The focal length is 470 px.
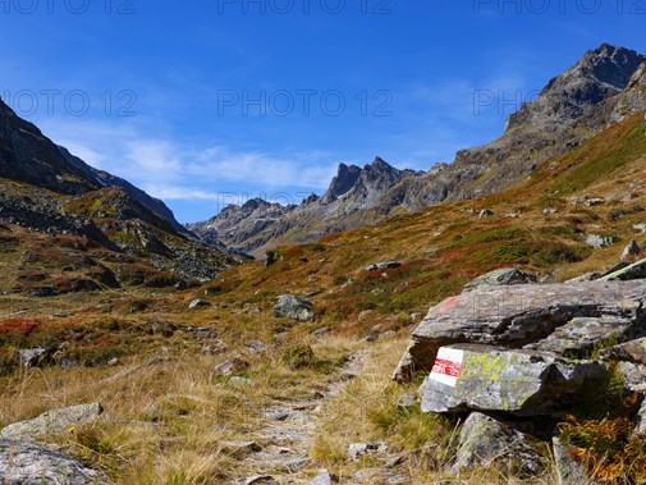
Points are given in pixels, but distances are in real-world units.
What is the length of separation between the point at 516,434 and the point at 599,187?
185 ft

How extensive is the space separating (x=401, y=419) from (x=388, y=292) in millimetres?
24039

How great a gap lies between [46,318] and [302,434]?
106 feet

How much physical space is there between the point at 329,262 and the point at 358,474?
45821 millimetres

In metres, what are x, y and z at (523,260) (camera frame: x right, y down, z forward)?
(11.93, 1.07, 27.23)

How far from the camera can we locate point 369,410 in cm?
673

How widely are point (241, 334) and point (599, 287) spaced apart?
22.1 meters

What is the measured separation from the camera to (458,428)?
5359 mm

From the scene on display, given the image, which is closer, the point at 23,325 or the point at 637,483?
the point at 637,483

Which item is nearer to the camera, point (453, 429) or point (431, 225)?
point (453, 429)

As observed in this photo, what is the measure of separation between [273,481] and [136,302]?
46.1 m

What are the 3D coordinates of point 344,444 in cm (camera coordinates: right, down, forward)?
(27, 247, 571)

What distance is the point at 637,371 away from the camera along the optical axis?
5423mm

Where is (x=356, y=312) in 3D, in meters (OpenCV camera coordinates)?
(2.01, 4.21, 27.88)

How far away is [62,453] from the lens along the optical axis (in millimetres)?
4529

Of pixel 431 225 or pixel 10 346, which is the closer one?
pixel 10 346

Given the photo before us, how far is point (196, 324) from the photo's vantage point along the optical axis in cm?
3309

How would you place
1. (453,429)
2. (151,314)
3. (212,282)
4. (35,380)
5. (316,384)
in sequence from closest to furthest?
(453,429) → (316,384) → (35,380) → (151,314) → (212,282)

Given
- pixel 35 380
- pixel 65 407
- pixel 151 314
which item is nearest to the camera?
pixel 65 407

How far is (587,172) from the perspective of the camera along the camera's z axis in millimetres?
66659

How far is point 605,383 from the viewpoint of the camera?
197 inches

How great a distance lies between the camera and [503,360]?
17.1 ft

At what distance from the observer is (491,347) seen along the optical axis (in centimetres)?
576
